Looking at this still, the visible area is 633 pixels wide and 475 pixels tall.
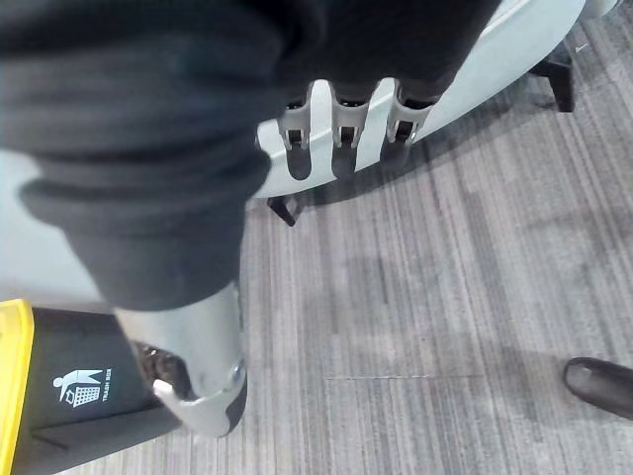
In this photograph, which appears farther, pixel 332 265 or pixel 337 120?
pixel 332 265

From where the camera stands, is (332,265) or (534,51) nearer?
(534,51)

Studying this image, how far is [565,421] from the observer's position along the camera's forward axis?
1.476 feet

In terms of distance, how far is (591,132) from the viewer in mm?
531

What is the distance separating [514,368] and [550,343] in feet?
0.225

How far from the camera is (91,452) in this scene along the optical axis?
587mm

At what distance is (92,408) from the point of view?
60.7 centimetres

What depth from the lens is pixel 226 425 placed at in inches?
3.38

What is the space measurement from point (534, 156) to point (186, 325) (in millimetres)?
710

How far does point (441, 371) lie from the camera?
1.823 ft

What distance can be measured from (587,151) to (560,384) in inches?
15.93

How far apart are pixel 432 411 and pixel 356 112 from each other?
0.583m

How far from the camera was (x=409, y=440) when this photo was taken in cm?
55.2

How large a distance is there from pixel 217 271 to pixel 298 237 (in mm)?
771

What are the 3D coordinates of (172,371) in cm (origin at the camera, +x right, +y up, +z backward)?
(-3.1, -2.8, -6.8)

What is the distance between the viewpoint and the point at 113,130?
0.040 metres

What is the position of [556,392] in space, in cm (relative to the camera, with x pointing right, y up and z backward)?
(39.2, -22.7, -46.6)

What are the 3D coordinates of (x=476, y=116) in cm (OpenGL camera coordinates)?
(36.7, 28.8, -65.0)

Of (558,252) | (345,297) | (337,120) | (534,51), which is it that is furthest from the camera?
(345,297)

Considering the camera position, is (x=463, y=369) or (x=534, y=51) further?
(x=463, y=369)

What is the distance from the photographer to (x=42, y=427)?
515 millimetres

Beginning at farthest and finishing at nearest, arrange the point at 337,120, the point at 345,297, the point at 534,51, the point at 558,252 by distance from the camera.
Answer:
1. the point at 345,297
2. the point at 558,252
3. the point at 534,51
4. the point at 337,120

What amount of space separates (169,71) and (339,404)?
0.705 meters
